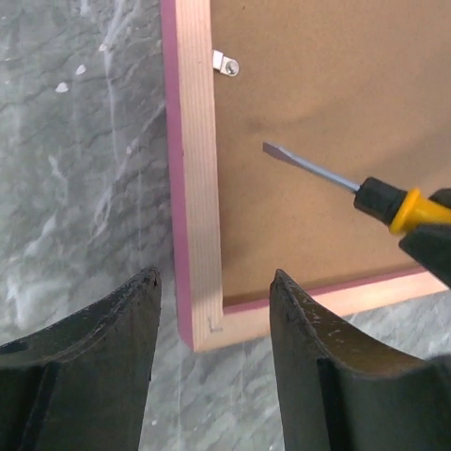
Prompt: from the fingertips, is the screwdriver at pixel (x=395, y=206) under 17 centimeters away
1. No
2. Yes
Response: 2.

